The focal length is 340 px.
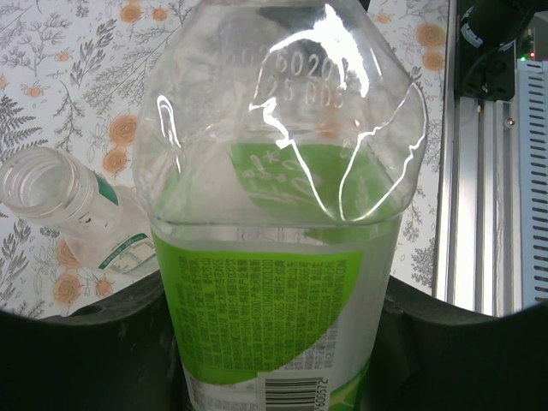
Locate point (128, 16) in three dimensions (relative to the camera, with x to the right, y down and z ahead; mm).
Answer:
(-191, -255, 446)

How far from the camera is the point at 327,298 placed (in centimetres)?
6.5

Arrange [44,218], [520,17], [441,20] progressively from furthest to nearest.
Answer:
[441,20]
[520,17]
[44,218]

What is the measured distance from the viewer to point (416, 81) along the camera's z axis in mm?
420

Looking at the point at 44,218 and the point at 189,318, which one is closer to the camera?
the point at 189,318

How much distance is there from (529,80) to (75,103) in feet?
1.867

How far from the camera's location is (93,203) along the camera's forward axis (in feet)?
0.621

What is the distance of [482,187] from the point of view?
1.251 ft

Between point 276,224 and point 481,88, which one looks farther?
point 481,88

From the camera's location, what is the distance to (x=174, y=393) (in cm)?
8.8

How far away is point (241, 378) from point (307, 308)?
0.025 metres

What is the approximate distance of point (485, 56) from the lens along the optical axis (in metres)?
0.419

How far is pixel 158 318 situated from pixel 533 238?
0.426 m

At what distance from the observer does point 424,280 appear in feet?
1.152

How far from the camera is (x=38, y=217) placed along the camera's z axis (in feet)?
0.550

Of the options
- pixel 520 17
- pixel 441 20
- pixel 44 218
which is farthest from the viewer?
pixel 441 20

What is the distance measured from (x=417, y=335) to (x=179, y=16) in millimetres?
497

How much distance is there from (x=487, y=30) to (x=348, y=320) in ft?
1.584

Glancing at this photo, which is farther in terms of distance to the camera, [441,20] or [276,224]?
[441,20]

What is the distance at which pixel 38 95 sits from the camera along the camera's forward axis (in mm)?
410

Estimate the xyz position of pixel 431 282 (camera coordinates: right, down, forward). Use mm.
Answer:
(169, 80, 350)

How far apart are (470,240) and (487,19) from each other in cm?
26.8

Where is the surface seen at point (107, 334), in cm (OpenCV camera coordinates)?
(-2.8, 2.2, 5.8)
